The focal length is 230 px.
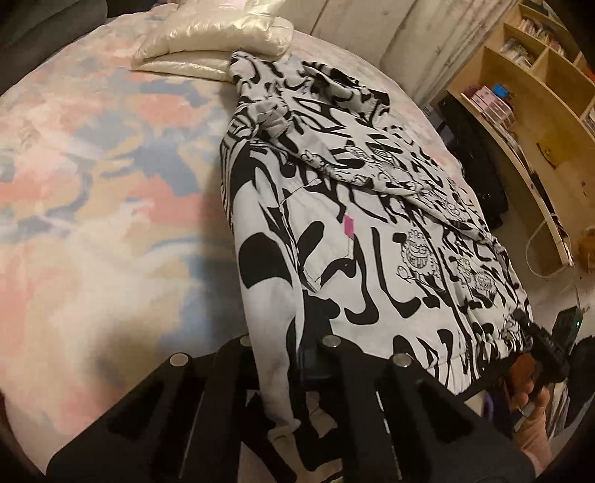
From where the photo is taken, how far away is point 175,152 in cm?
22.9

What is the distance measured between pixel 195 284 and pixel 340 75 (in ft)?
1.723

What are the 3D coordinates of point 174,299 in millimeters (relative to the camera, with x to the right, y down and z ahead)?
(-95, 48, 157)

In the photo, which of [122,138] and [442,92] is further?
[442,92]

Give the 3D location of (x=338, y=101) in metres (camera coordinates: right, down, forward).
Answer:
(0.097, -0.306, 0.449)

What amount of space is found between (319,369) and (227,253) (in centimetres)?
14.6

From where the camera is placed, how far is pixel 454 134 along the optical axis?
3.734 ft

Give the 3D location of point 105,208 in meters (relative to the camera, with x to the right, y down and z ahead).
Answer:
(-0.180, -0.027, 0.161)

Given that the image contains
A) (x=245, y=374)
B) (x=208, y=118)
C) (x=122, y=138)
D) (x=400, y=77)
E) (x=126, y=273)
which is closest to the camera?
(x=245, y=374)

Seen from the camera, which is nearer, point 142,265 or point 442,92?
point 142,265

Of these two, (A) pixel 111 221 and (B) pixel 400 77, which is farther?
(B) pixel 400 77

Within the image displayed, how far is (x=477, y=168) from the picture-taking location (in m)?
0.999

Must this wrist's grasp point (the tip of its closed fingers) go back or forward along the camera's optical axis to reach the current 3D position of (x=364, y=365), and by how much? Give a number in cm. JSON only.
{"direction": "back", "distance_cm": 6.3}

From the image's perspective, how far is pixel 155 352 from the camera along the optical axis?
13.0cm

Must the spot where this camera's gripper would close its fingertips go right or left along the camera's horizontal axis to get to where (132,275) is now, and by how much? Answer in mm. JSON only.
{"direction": "left", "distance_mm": 132}

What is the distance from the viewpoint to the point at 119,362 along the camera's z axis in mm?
112

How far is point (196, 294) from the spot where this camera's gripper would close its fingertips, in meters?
0.087

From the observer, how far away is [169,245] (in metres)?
0.177

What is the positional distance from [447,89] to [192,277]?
75.34 inches

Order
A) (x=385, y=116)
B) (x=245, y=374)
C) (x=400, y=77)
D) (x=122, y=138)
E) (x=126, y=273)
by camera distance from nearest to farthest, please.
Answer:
(x=245, y=374)
(x=126, y=273)
(x=122, y=138)
(x=385, y=116)
(x=400, y=77)

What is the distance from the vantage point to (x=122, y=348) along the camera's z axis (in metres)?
0.118

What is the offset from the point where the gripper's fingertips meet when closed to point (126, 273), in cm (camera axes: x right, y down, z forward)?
(-13.7, -0.5, 1.8)

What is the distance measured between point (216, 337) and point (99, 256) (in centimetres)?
12.2

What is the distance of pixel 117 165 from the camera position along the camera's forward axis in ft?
0.610

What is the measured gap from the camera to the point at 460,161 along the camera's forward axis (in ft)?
3.642

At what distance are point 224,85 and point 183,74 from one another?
0.291ft

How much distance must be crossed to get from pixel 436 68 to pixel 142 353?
1.915 metres
